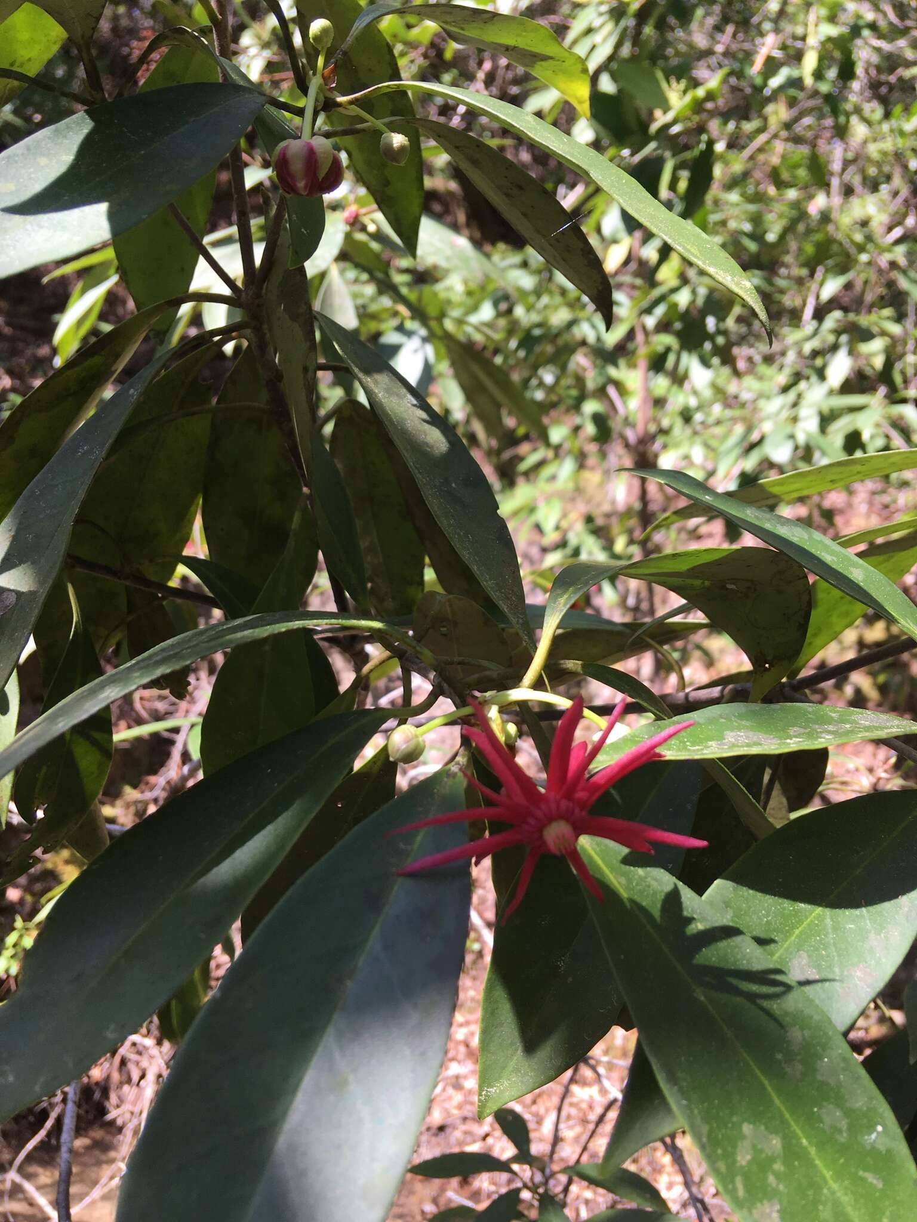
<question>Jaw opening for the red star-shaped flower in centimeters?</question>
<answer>5.3 centimeters.</answer>
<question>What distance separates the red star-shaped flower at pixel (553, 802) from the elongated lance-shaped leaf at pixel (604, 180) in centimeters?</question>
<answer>12.8 centimeters.</answer>
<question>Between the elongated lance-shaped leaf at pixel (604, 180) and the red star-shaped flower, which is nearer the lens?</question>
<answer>The red star-shaped flower.</answer>
